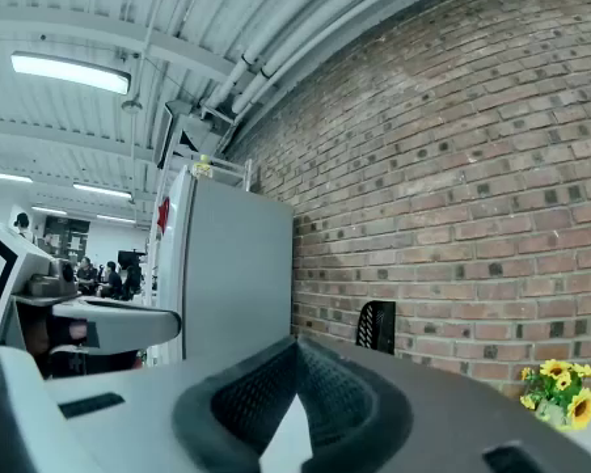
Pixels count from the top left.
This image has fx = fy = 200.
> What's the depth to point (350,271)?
773mm.
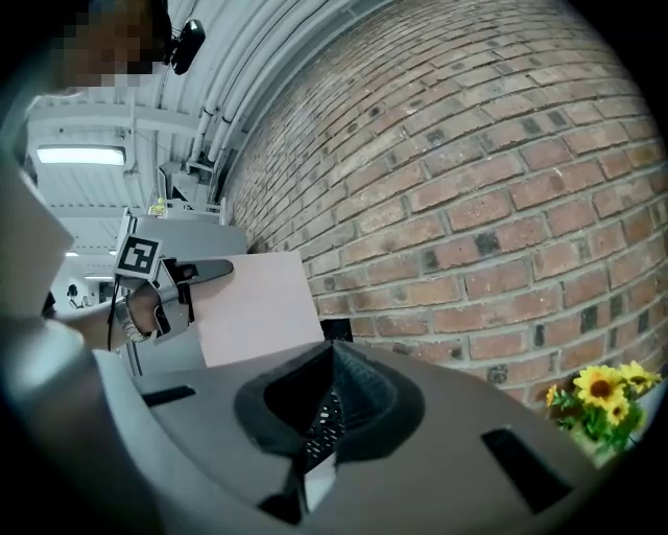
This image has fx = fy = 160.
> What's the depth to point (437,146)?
236mm.
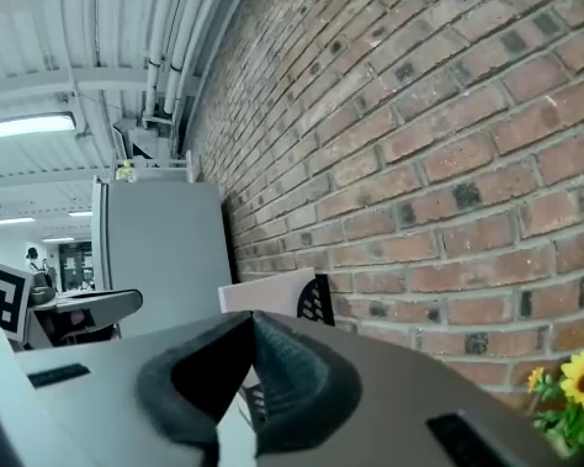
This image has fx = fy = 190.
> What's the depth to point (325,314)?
448mm.
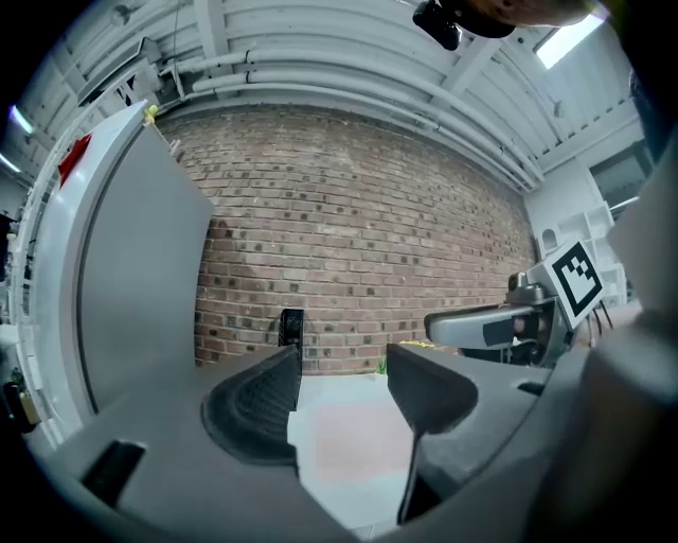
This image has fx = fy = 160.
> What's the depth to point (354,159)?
880mm.
